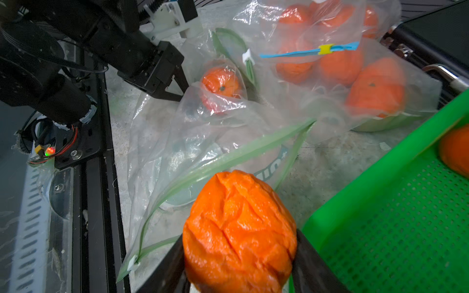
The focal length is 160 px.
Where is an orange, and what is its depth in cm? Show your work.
Pixel: (240, 226)
Opposite edges: (183, 231), (295, 231)
Apparent span = 295 - 183 = 112 px
Physical span ≈ 5.4 cm
Distance from the camera = focal length × physical span / apparent span = 160 × 5.4 / 112 = 7.7 cm
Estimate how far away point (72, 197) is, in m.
0.240
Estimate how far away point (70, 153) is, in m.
0.264
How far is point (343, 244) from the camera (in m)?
0.202
